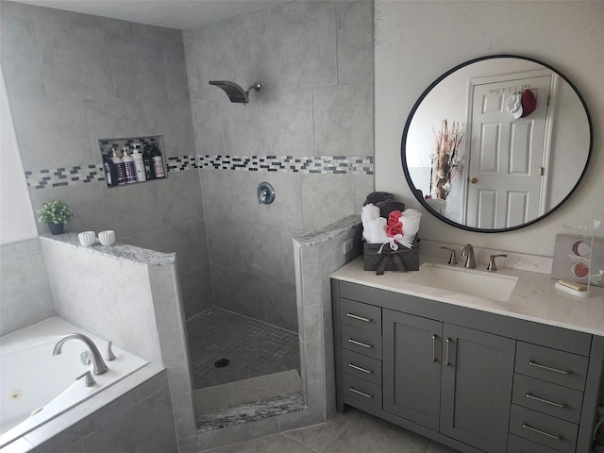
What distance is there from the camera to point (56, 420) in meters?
1.72

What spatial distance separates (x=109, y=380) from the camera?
198 centimetres

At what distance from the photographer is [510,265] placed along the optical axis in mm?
2193

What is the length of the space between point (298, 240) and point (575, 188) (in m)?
1.38

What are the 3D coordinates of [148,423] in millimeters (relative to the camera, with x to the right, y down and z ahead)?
(-760, 975, 1988)

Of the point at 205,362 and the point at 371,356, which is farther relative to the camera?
the point at 205,362

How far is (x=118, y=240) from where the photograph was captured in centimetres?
298

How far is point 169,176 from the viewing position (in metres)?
3.29

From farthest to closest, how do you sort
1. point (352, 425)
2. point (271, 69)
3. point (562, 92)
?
point (271, 69), point (352, 425), point (562, 92)

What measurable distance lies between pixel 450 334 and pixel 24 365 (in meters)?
2.40

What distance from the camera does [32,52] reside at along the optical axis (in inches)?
97.0

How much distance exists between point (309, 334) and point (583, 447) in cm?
128

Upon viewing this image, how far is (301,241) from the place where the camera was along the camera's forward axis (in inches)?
83.2

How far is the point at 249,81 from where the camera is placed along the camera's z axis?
2975 mm

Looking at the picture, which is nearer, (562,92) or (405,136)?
(562,92)

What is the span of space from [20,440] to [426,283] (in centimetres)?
195

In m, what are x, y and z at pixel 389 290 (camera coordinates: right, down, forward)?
(0.44, 0.32, 2.01)

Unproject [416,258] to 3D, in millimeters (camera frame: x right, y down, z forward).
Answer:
(630, 174, 2203)

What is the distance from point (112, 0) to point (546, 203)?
8.93 ft

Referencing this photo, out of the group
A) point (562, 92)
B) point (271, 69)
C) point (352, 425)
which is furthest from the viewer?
point (271, 69)

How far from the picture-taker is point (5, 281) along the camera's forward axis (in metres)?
2.50

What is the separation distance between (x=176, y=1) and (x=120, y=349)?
7.01ft
